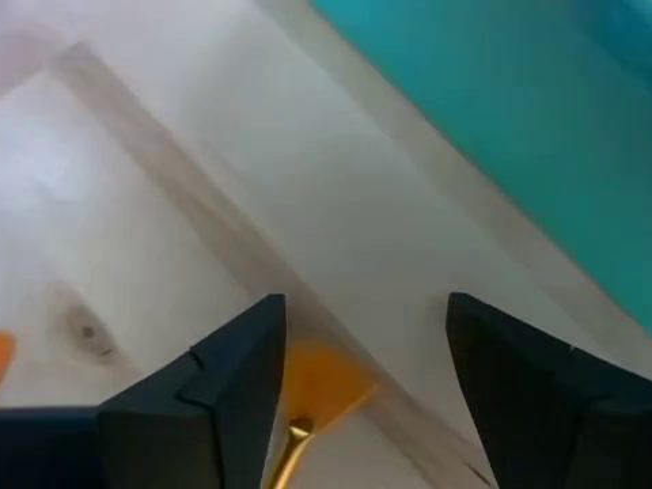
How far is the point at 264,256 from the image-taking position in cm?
11.5

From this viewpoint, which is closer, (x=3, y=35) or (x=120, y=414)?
(x=120, y=414)

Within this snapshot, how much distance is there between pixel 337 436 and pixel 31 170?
105 mm

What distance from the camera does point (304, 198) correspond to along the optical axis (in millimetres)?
119

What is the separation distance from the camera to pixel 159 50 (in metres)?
0.13

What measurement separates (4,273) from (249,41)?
9.0cm

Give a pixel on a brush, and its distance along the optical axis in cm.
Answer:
(310, 406), 10.9 cm

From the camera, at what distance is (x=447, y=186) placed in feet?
0.40

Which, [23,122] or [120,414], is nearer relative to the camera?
[120,414]

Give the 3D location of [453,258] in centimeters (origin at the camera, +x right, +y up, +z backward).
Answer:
(3.4, -0.4, -11.7)

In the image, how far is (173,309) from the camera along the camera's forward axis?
0.11m

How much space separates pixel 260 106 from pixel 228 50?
0.02 m

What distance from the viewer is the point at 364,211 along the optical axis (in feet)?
0.39

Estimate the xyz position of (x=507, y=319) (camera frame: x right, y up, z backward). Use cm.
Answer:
(3.7, -1.5, -8.9)

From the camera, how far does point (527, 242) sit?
0.12 meters

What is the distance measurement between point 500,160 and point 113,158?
0.346ft

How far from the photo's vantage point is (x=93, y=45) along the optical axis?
12.5 cm
